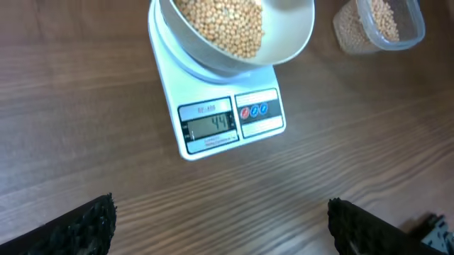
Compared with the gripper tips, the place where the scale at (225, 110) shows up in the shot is higher.
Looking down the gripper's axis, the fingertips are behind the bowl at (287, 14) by 23.2 cm.
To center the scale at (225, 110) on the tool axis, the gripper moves 0.2 cm left and 3.0 cm down.
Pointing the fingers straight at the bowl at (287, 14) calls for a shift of 7.1 cm right and 7.4 cm up.
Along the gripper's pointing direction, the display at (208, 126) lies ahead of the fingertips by 17.0 cm.
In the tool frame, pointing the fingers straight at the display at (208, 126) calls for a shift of 2.1 cm left and 4.4 cm down.
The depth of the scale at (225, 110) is 27.6 cm.
